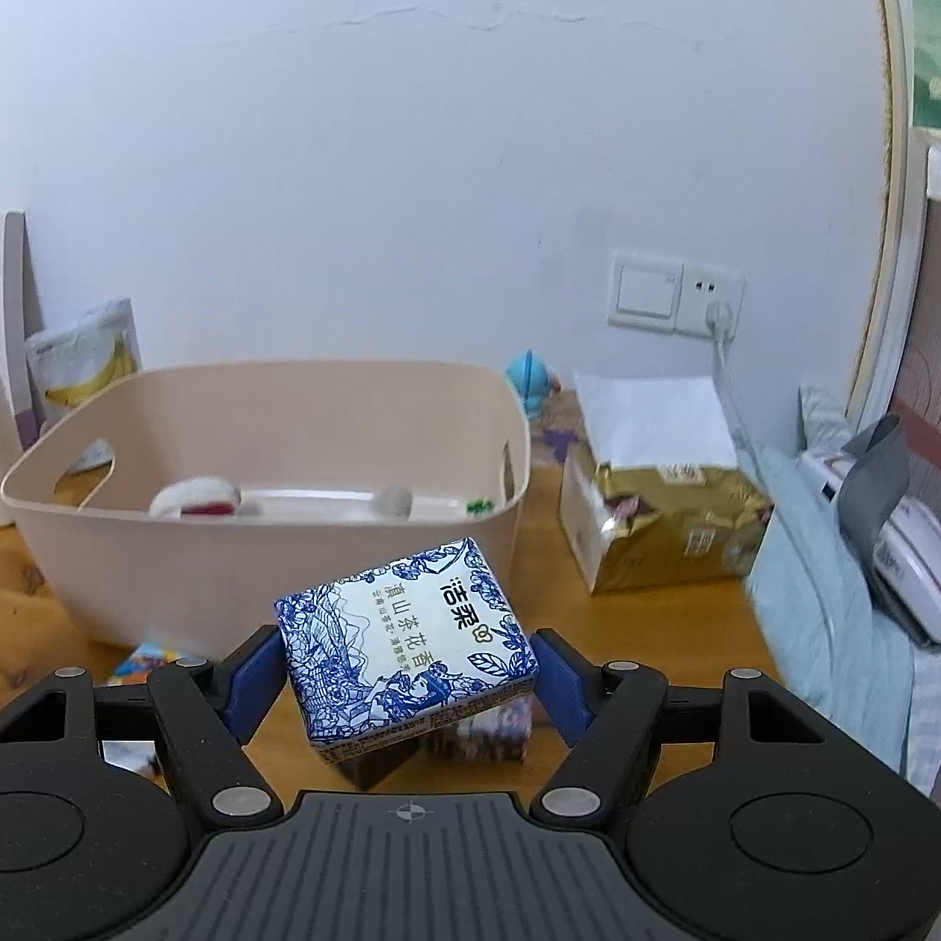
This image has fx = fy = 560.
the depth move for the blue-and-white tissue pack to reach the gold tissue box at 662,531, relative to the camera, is farther
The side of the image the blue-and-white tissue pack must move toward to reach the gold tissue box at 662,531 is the right.
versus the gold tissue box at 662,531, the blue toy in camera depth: farther
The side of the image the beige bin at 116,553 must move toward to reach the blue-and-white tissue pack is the right.
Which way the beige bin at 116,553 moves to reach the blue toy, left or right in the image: right.
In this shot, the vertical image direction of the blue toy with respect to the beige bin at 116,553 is up.
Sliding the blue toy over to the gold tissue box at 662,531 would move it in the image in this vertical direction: down.
